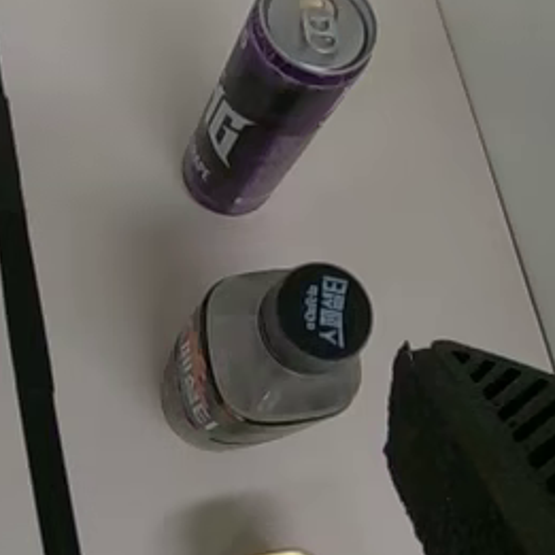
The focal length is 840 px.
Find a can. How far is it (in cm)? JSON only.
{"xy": [307, 37], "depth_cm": 36.2}
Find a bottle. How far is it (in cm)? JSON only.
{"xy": [264, 366], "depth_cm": 32.8}
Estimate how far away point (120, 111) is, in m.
0.504
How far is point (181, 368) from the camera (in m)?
0.392
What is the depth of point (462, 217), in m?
0.529
